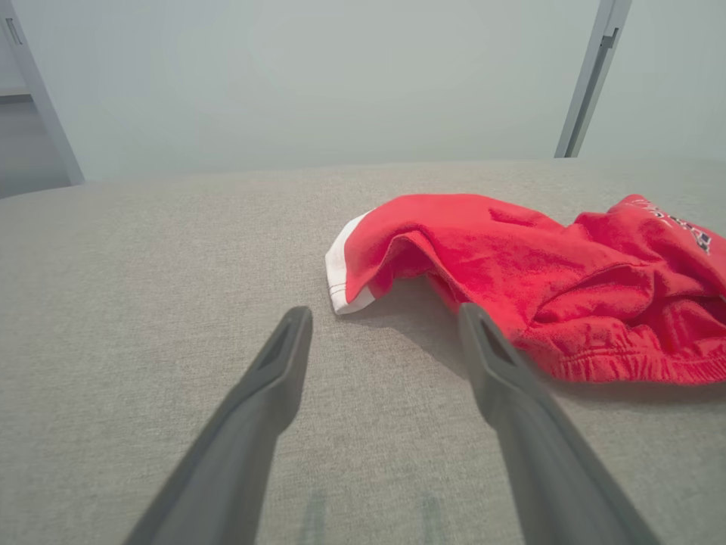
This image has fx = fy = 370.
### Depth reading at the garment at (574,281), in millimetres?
Estimated at 188 millimetres.

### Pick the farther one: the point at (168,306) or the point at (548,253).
The point at (168,306) is the farther one.

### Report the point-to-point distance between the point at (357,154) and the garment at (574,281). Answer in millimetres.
The distance is about 606 millimetres.

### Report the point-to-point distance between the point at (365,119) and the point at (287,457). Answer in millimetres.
Roughly 638 millimetres in a straight line.

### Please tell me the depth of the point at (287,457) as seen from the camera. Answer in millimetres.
I'd say 174 millimetres.

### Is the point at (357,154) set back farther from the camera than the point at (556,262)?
yes

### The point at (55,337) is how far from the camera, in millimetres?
227 millimetres from the camera.

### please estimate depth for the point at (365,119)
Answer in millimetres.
I'd estimate 693 millimetres.

